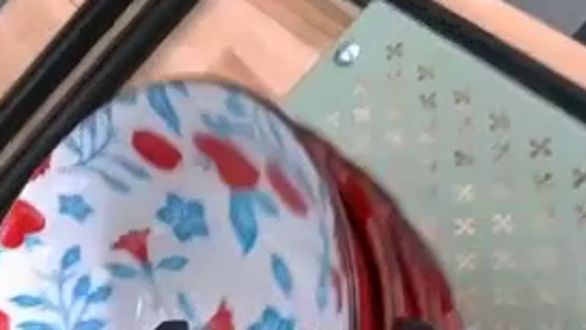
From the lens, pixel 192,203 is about 18.0 cm away.
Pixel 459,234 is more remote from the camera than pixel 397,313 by 8.7 cm.
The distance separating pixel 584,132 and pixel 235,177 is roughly 11.2 cm.
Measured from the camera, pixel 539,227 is 21.3 cm away.
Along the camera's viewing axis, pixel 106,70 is 50.7 cm out.
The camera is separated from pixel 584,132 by 21.9 cm.
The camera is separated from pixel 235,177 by 17.2 cm.
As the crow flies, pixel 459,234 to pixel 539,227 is 2.3 cm.
